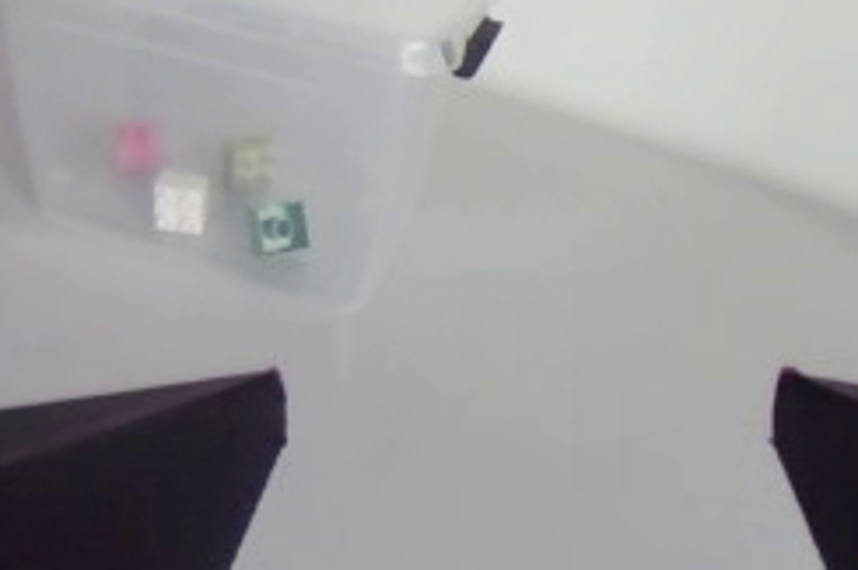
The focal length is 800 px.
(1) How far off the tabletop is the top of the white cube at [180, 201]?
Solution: 5.8cm
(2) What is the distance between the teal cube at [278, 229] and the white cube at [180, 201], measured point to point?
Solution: 6.3cm
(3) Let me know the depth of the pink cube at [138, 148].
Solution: 40.3cm
